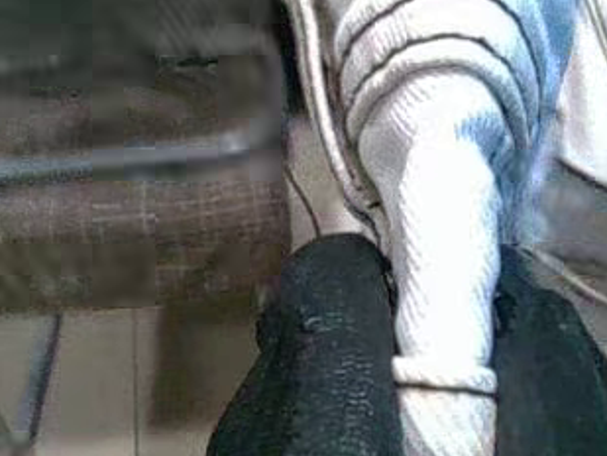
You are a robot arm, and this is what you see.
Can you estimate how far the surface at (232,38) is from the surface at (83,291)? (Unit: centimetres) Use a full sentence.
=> The direct distance between the surface at (83,291) and the surface at (232,38) works out to 37.5 cm.
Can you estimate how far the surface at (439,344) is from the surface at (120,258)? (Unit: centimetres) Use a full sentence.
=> The direct distance between the surface at (120,258) and the surface at (439,344) works out to 76.8 cm.
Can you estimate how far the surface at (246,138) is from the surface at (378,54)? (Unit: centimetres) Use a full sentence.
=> The direct distance between the surface at (378,54) and the surface at (246,138) works out to 74.6 cm.
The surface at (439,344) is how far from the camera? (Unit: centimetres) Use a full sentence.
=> The camera is separated from the surface at (439,344) by 7.0 cm.
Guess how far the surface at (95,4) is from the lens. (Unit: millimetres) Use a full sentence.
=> Looking through the camera, the surface at (95,4) is about 832 mm away.
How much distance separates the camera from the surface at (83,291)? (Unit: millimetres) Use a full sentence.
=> The surface at (83,291) appears at a camera distance of 835 mm.
